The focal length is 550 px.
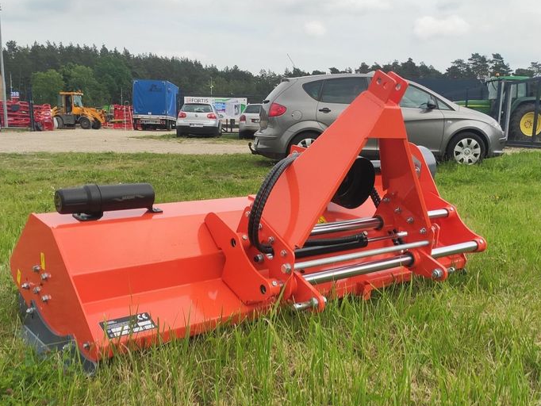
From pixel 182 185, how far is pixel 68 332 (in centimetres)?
514

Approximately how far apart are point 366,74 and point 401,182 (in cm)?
724

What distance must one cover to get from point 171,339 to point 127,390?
274mm

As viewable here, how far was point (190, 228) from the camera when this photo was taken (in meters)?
2.58

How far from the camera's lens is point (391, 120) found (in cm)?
252

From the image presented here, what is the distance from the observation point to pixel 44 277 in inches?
89.0

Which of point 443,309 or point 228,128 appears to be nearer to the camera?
point 443,309

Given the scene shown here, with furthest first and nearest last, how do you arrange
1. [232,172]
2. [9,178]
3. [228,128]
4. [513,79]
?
[228,128] → [513,79] → [232,172] → [9,178]

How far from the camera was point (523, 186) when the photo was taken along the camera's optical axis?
7070 mm

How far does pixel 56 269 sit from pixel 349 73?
8261mm

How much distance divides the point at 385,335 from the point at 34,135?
24.6 metres

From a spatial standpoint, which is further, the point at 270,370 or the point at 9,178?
the point at 9,178

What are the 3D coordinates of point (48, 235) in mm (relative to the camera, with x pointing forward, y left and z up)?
(2226, 899, -134)

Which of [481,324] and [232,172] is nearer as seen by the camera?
[481,324]

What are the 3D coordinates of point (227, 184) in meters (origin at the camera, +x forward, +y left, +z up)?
(7.37, 0.58, 0.25)

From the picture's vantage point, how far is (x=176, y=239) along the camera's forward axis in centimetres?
249

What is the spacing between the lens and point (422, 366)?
2.08m

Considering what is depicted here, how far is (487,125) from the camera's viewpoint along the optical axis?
9.70 metres

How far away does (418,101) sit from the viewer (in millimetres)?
9545

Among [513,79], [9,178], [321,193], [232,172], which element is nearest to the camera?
[321,193]

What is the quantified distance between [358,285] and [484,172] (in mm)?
6552

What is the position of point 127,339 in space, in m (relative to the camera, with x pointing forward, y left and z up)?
(1.98, 0.52, -0.50)

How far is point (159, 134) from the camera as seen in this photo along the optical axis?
28400mm
